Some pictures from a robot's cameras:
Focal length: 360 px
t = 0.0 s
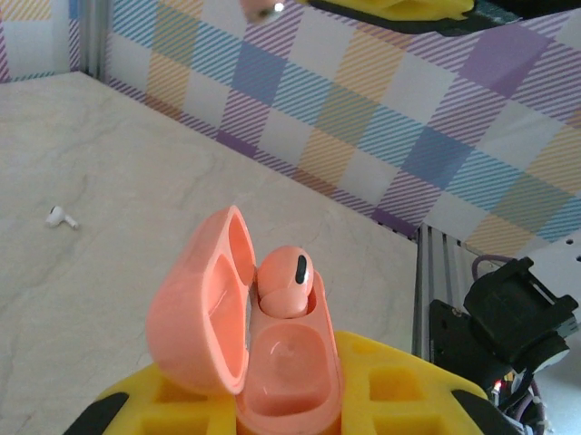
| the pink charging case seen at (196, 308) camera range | 5.5 cm. |
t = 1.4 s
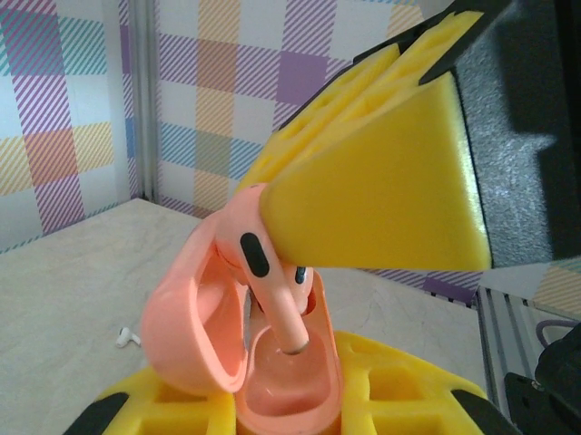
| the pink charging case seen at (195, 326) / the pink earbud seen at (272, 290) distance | 1.6 cm. |
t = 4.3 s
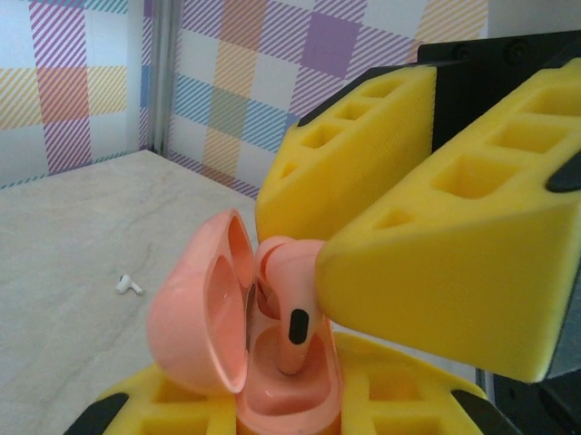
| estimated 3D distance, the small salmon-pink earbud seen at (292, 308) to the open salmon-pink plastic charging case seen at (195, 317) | 1.7 cm. |
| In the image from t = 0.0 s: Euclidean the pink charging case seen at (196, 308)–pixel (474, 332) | 39.8 cm. |
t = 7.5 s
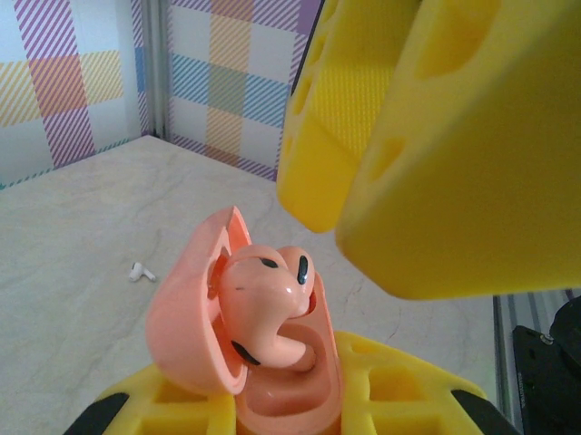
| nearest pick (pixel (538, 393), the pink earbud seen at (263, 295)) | The pink earbud seen at (263, 295). |
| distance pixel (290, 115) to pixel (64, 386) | 34.2 cm. |
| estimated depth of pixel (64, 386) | 31.1 cm. |
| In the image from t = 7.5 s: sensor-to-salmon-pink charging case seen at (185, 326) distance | 5.3 cm. |
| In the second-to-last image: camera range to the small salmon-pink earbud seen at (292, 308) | 6.3 cm. |
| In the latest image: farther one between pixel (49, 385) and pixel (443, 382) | Pixel (49, 385). |
